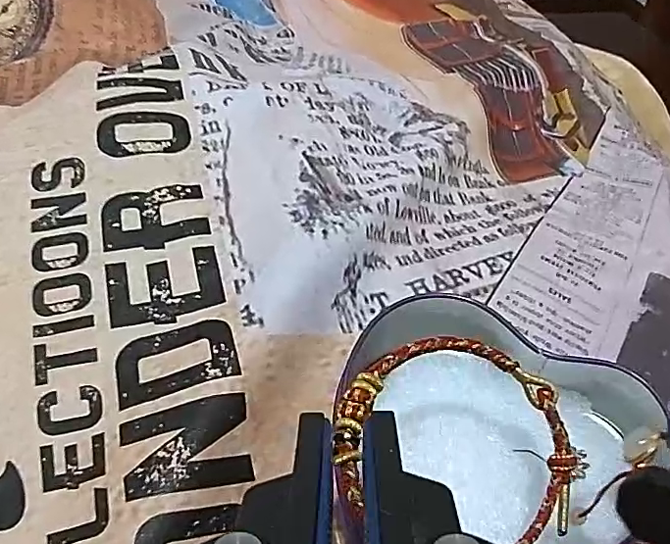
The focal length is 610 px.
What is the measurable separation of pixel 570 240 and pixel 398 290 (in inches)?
3.25

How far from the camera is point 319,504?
9.2cm

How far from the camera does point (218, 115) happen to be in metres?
0.262

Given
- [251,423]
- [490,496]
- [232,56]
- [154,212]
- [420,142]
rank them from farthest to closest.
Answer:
[232,56] → [420,142] → [154,212] → [251,423] → [490,496]

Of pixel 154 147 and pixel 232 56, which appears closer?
pixel 154 147

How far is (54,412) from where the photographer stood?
17.6cm

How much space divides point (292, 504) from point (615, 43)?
79.97 inches

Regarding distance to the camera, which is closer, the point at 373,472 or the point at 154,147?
the point at 373,472

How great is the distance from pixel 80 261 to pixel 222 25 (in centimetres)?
30.3

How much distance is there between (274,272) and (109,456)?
84mm

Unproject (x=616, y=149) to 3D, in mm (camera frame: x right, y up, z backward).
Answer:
(166, 73, -325)

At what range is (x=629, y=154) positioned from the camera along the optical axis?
32.0 centimetres

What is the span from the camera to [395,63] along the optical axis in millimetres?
408

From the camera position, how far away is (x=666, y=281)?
0.752 ft

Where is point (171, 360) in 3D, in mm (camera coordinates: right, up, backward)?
(-53, -28, -188)

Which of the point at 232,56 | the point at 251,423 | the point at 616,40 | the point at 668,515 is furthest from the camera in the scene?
the point at 616,40

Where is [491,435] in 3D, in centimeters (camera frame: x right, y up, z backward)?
(4.5, -4.7, -16.6)

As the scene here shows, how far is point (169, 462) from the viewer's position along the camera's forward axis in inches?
6.34

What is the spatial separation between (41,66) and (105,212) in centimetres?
20.7

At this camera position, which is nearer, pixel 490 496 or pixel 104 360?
pixel 490 496

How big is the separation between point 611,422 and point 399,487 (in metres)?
0.106

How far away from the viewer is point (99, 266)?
0.209 m

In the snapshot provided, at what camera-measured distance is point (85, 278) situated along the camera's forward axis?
0.206 meters
